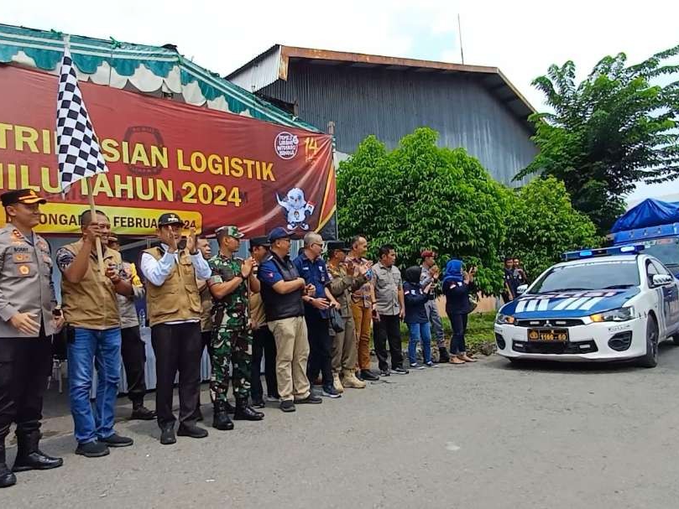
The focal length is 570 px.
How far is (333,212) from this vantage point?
349 inches

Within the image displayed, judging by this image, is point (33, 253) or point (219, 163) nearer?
point (33, 253)

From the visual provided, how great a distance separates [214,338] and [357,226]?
6.32m

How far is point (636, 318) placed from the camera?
23.7 ft

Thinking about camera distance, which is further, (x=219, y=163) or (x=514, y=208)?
(x=514, y=208)

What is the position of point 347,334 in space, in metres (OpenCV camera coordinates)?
(0.10, 0.97, 6.91)

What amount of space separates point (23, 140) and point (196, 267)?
8.08 ft

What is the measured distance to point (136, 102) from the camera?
6.69 meters

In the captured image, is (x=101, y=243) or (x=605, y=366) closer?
(x=101, y=243)

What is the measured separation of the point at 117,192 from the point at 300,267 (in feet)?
7.22

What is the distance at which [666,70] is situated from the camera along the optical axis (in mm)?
20173

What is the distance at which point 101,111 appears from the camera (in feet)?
20.7

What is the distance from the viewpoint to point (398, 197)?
1101 centimetres

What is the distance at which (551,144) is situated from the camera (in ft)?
68.3

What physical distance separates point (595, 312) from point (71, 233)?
623 cm

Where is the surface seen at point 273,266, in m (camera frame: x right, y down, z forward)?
(-0.68, 0.12, 5.80)

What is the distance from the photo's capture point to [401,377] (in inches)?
298

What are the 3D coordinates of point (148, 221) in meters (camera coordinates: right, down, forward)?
(-2.21, -0.38, 6.59)

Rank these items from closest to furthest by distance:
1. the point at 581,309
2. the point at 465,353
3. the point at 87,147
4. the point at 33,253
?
the point at 33,253 → the point at 87,147 → the point at 581,309 → the point at 465,353

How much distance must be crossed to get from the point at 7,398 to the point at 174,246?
160cm

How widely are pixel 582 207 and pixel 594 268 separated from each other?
42.0 ft

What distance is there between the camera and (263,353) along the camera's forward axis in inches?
261

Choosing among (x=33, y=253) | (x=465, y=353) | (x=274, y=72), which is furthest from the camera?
(x=274, y=72)
